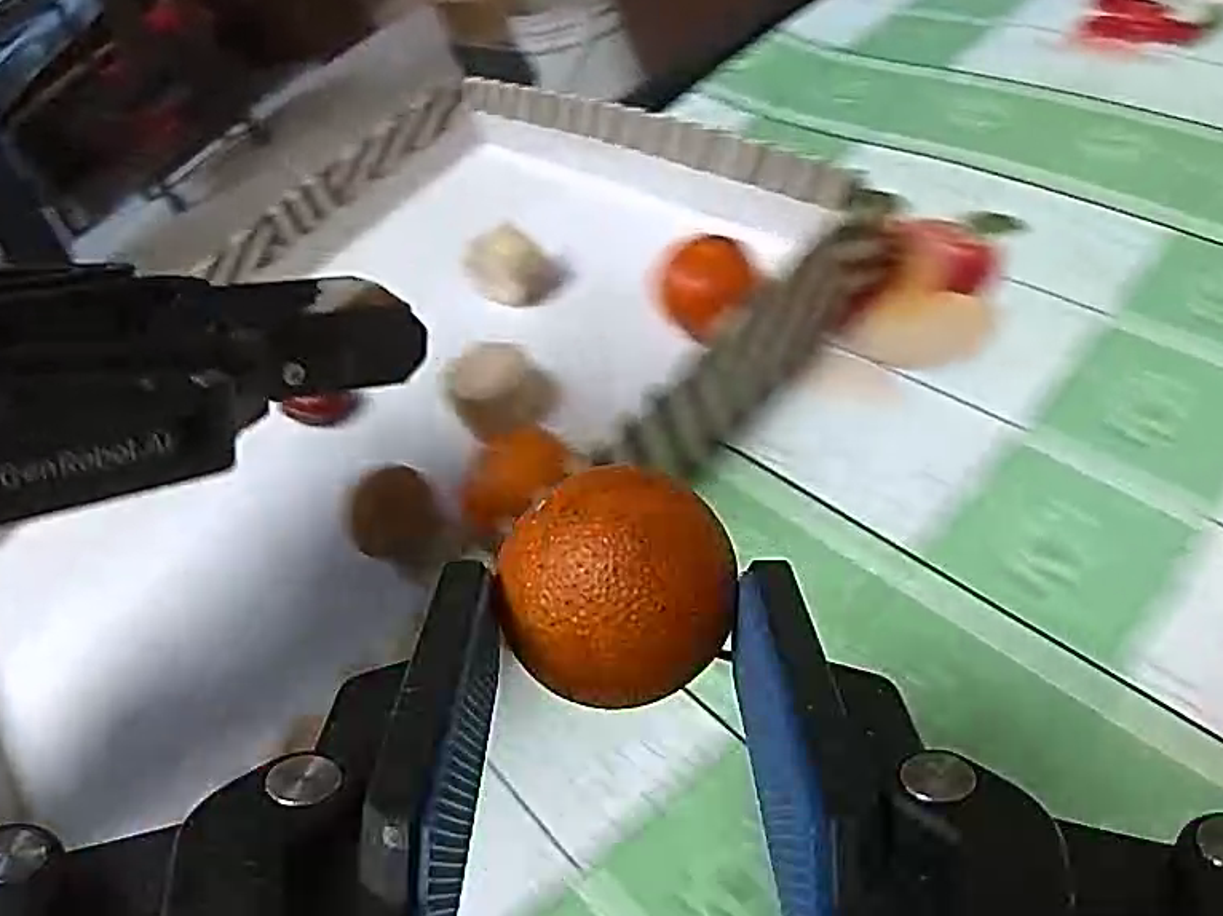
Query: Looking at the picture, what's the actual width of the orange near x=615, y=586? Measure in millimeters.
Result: Approximately 30 mm
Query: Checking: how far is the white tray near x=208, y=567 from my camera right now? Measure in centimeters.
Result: Approximately 30.4 cm
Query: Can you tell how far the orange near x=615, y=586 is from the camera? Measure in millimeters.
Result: Approximately 112 mm
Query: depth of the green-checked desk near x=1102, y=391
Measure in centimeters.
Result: Approximately 23.4 cm
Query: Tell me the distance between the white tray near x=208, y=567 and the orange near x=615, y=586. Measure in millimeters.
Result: Approximately 237 mm
